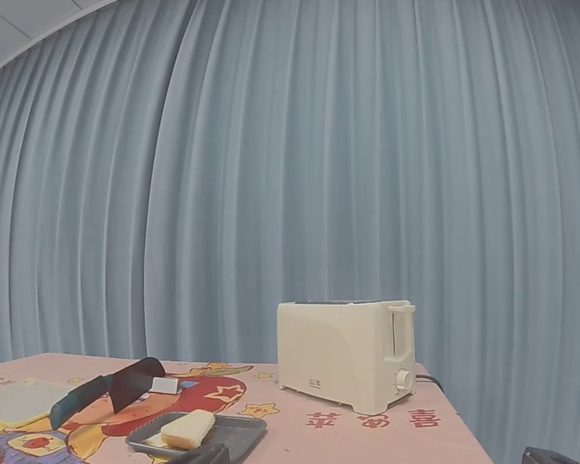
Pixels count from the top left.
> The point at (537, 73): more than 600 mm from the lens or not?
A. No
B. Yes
B.
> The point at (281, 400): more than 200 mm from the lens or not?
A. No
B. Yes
B.
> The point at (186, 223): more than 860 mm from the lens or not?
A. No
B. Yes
B.
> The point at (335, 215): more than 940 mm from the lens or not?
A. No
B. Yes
B.
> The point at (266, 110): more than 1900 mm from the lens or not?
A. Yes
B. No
B.
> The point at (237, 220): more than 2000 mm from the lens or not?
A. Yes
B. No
B.
